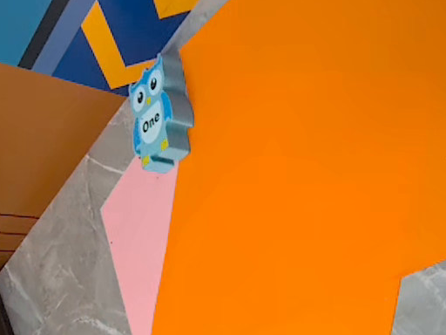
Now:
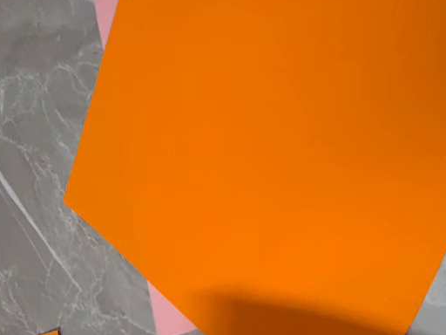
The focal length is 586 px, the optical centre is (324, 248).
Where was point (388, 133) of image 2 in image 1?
out of view
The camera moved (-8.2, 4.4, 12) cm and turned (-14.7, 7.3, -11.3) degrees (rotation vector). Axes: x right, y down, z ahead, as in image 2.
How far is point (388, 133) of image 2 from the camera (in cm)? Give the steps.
In image 1: out of view, so can't triangulate
Depth by eye ≈ 21.2 cm
